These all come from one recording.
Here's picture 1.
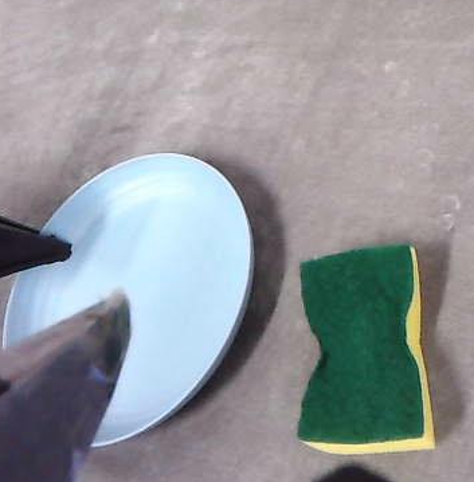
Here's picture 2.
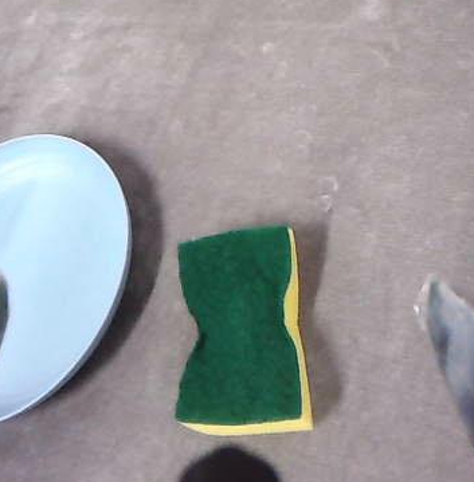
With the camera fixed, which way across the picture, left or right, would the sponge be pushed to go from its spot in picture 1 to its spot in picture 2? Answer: Left.
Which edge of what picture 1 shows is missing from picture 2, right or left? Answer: Left.
